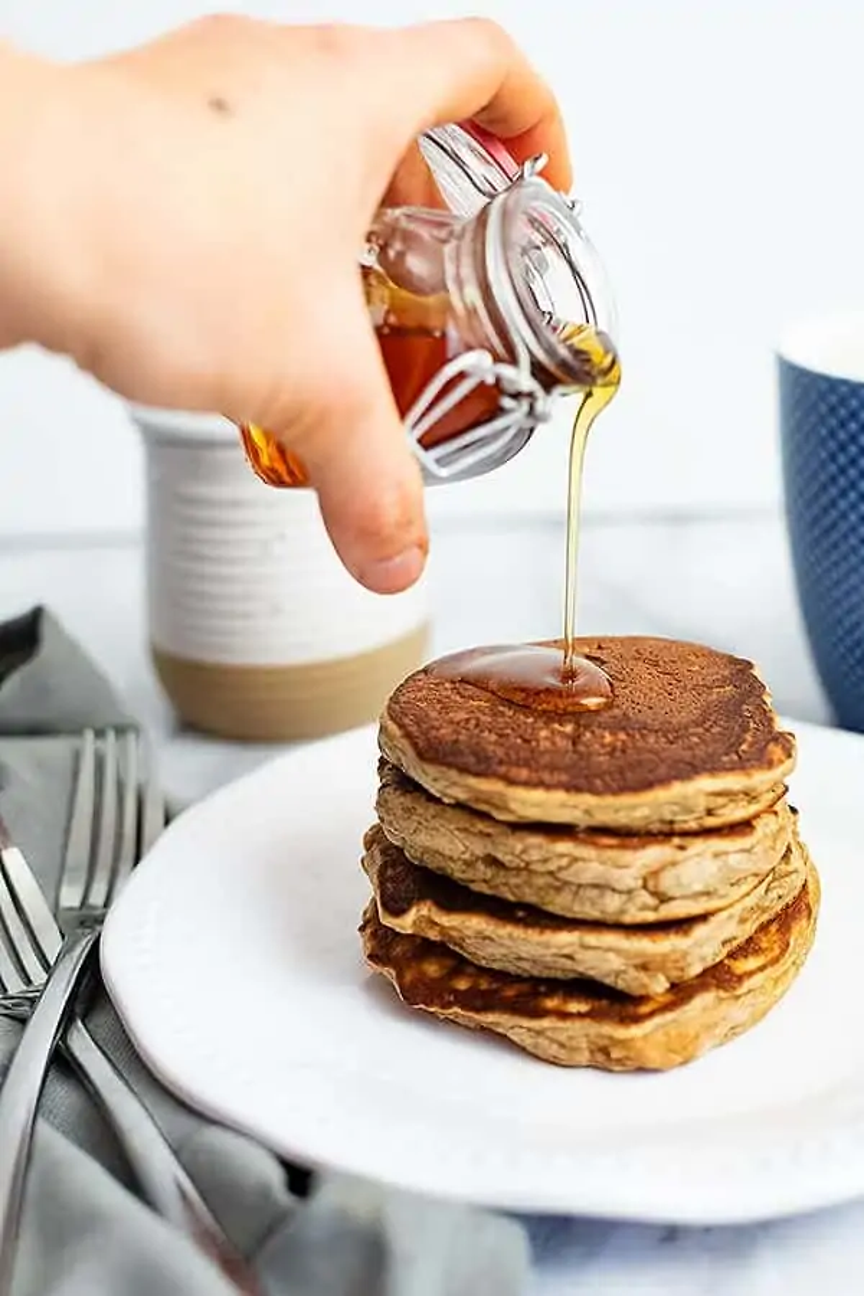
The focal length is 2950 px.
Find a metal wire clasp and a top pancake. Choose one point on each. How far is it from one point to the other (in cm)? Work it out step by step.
Metal wire clasp: pixel (487, 432), depth: about 63.5 cm
Top pancake: pixel (604, 755), depth: about 66.1 cm
Offset across the image: about 7.5 cm
Depth offset = 66.1 - 63.5 = 2.6 cm
Distance = sqrt(offset across the image^2 + depth offset^2) = sqrt(7.5^2 + 2.6^2) = 7.9 cm
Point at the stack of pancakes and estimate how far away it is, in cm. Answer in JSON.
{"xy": [591, 858], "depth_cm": 64.6}
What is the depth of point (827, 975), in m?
0.69
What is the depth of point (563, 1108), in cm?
64.0
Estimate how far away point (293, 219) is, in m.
0.58
